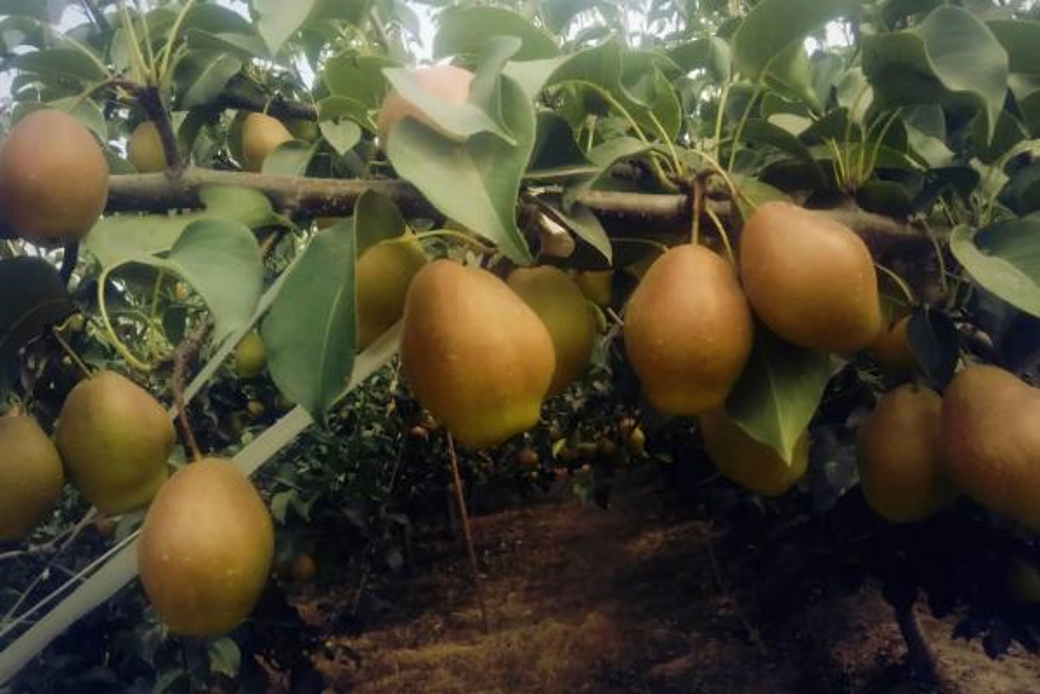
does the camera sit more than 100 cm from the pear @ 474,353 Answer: No
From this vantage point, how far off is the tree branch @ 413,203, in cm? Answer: 66.1 cm
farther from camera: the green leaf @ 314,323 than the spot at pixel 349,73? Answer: No
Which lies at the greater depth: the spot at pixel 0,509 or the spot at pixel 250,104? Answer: The spot at pixel 250,104
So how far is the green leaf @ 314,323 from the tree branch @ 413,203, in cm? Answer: 10.5 cm
